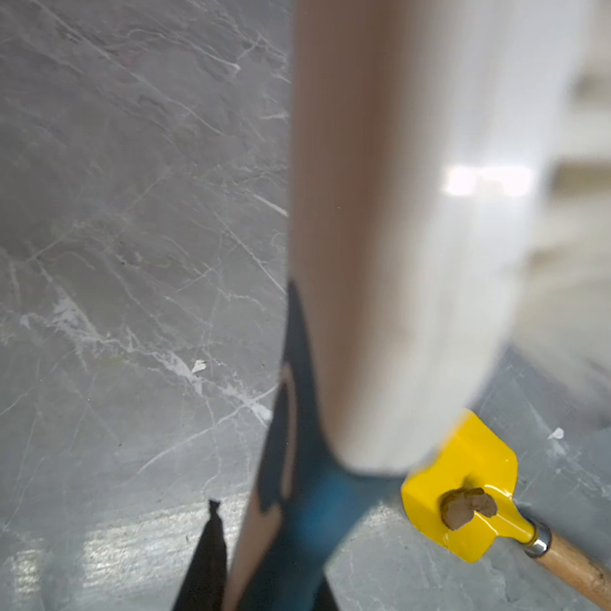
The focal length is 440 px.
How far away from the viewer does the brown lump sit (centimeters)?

approx. 25.7 centimeters

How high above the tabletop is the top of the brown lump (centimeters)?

approx. 1.7 centimeters

